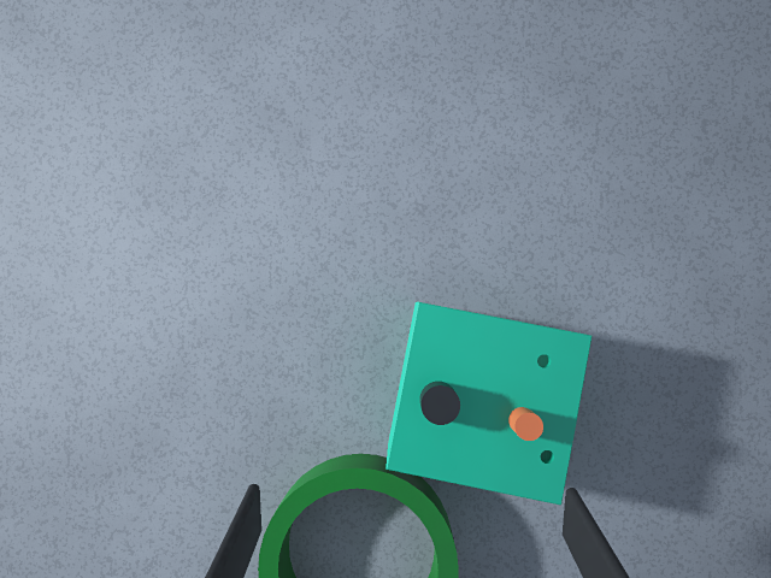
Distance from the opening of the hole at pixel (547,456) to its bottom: 0.005 m
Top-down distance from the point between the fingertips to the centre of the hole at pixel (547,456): 0.061 m
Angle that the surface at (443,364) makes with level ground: 0 deg
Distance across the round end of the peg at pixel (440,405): 0.016 m
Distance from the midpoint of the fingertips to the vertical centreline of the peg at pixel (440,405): 0.027 m
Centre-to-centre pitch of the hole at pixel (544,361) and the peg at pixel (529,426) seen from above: 0.028 m
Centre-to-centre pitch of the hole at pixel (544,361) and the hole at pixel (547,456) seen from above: 0.042 m
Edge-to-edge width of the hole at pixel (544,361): 0.006 m
